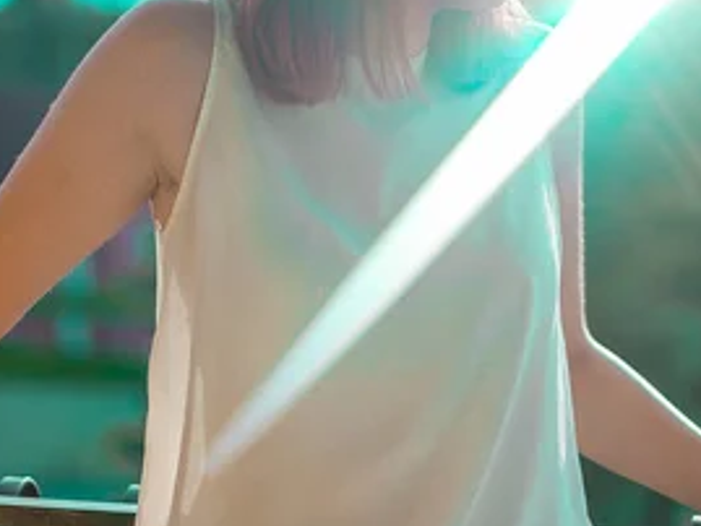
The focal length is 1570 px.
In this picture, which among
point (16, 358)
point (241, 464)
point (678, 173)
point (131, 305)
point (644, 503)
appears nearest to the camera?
point (241, 464)

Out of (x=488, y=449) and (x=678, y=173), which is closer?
(x=488, y=449)

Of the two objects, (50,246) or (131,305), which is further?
(131,305)

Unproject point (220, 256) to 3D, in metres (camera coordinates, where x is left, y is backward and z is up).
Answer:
(0.07, -0.83, 0.00)

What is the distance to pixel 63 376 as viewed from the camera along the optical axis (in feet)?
71.6

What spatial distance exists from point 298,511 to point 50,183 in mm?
223

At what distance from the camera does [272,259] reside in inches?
32.3

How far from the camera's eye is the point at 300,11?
0.85m

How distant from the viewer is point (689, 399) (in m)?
12.7

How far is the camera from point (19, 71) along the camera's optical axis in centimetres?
1971

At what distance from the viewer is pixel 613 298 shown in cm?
1132

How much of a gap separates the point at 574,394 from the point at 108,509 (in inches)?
14.4

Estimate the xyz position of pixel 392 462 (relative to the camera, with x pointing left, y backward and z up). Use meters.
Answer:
(-0.02, -0.83, -0.10)

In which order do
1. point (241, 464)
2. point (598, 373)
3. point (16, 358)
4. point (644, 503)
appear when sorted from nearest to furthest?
point (241, 464) < point (598, 373) < point (644, 503) < point (16, 358)

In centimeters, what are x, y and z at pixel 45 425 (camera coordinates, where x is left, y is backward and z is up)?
(430, -2221, -229)

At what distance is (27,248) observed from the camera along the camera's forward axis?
88 centimetres

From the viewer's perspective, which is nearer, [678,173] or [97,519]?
[97,519]

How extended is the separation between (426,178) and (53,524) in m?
0.51

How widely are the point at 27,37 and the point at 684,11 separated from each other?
34.3 ft

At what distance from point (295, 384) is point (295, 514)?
70mm

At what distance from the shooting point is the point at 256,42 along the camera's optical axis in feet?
2.78

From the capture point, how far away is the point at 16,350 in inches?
940

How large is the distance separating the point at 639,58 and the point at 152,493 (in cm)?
1053
